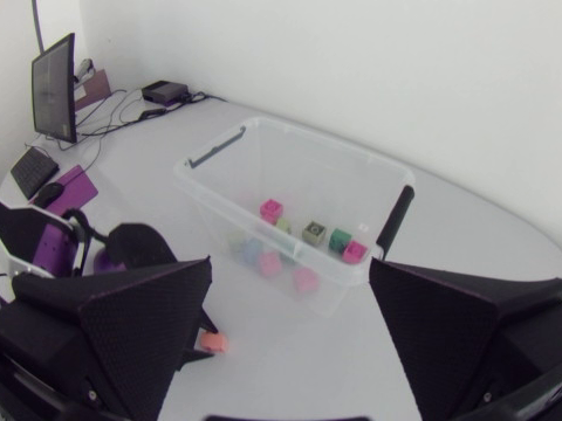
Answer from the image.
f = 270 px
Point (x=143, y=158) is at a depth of 0.683 m.
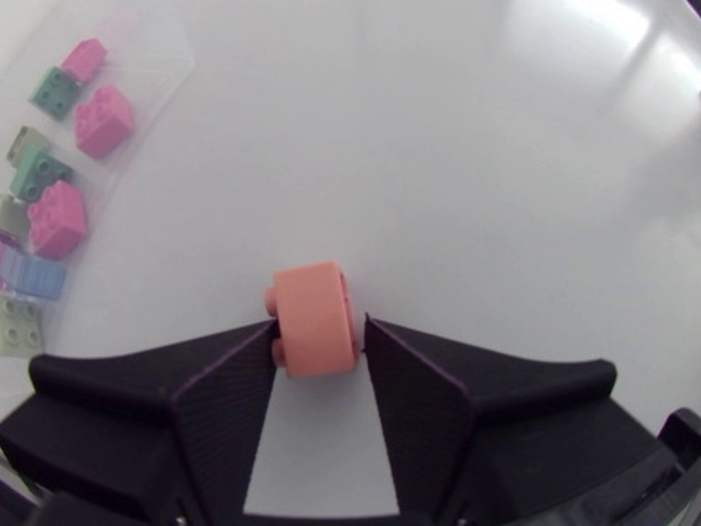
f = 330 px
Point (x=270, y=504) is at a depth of 0.106 m.
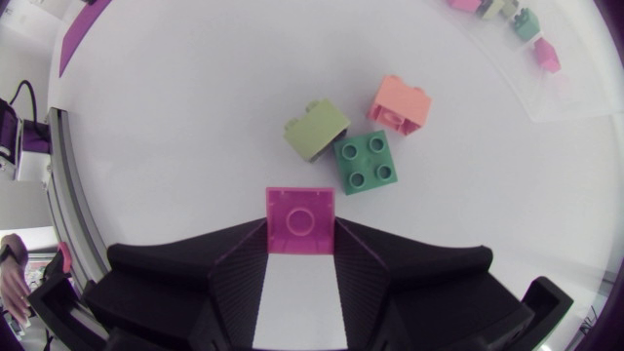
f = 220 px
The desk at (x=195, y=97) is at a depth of 0.158 m.
